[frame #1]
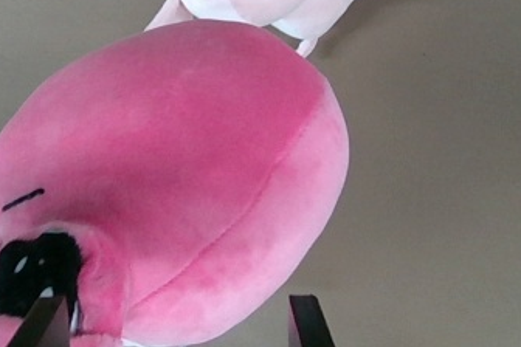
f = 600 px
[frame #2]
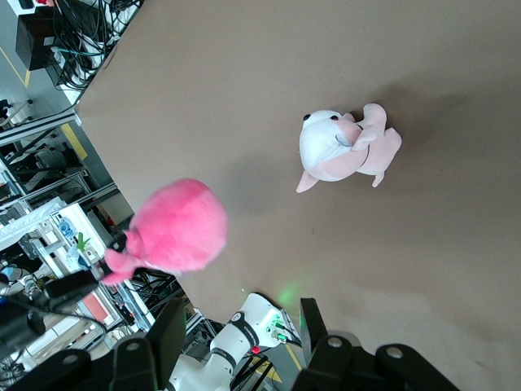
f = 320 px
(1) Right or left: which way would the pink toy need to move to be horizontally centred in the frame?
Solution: Left.
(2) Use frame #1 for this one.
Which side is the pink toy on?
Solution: Left.
